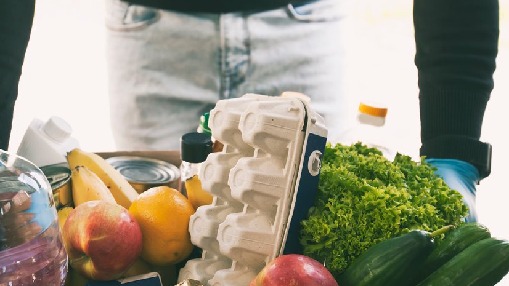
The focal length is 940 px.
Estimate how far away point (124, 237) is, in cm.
85.0
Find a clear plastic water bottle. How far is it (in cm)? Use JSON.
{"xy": [2, 228], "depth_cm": 80.6}
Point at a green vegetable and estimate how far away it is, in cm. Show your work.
Position in the image: (372, 203)
Opposite edges: (301, 223), (445, 184)
Size in pixels = √((445 − 301)² + (223 − 184)²) = 149 px
Actual size ≈ 12.9 cm
Distance from the camera = focal length × actual size / size in pixels = 940 × 12.9 / 149 = 81.4 cm
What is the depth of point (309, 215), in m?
0.820
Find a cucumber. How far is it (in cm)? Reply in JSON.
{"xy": [460, 278], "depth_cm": 72.4}
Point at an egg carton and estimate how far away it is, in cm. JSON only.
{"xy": [254, 192], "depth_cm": 81.5}
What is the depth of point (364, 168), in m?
0.856
